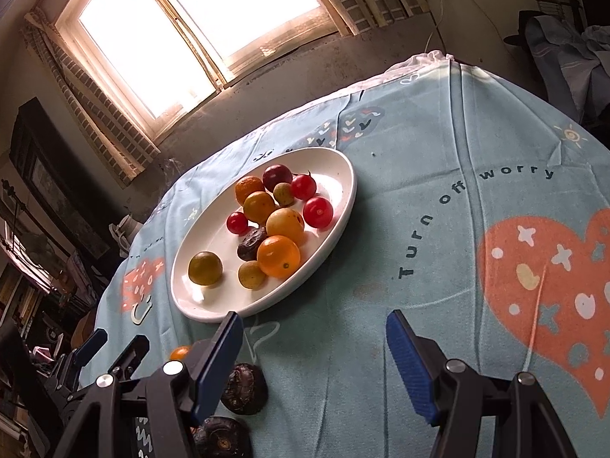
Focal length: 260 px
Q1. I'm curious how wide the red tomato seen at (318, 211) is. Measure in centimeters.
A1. around 2.8 centimeters

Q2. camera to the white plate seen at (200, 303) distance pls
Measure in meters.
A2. around 0.264 meters

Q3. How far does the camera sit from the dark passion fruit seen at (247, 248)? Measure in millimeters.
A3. around 259 millimeters

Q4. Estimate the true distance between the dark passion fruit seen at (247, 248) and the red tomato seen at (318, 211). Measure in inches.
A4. around 3.2 inches

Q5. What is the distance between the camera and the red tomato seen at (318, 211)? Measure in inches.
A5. around 9.4 inches

